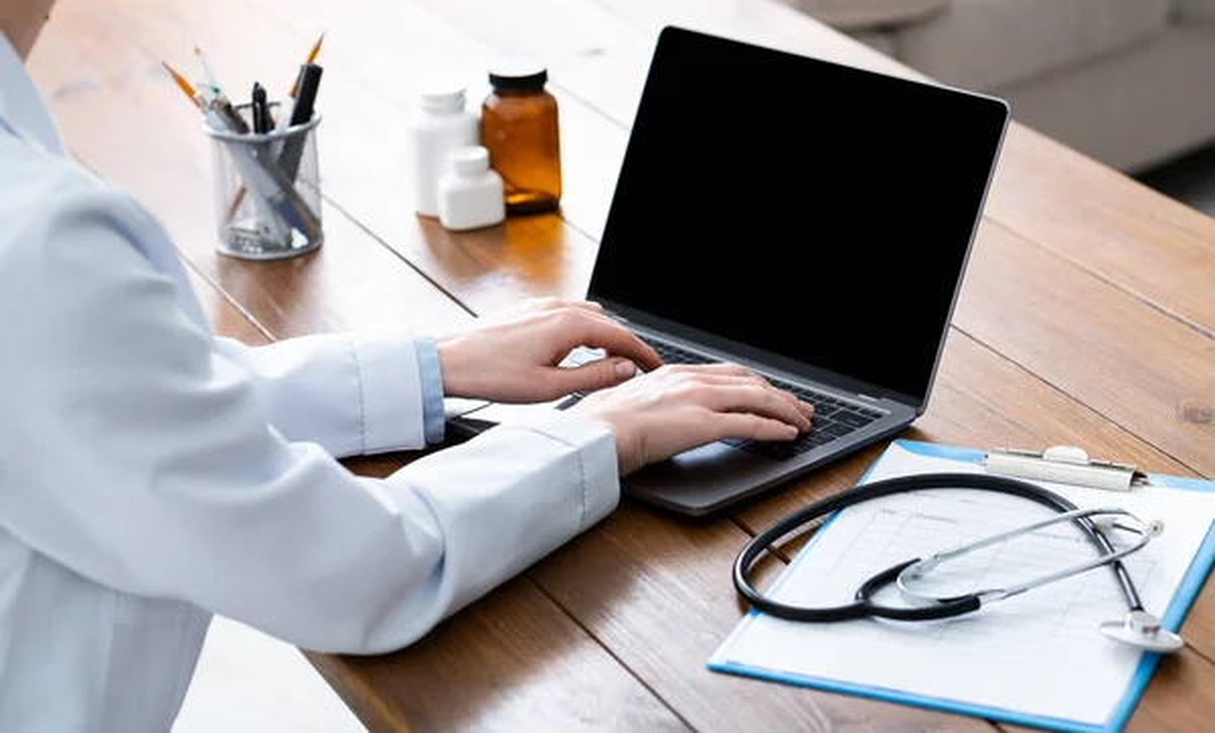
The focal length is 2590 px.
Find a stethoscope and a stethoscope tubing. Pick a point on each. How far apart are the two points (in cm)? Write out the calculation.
Stethoscope: pixel (964, 604), depth ~ 147.8 cm
Stethoscope tubing: pixel (892, 576), depth ~ 151.6 cm
Difference across the image ~ 4.0 cm
Depth difference = 151.6 - 147.8 = 3.8 cm
Total distance = sqrt(difference across the image**2 + depth difference**2) = sqrt(4.0**2 + 3.8**2) = 5.5 cm
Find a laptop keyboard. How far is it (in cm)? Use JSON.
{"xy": [823, 403], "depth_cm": 173.4}
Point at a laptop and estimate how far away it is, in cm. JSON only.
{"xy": [788, 246], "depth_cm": 179.1}
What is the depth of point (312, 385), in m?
1.712
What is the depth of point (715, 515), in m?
1.615
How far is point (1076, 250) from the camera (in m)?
1.963
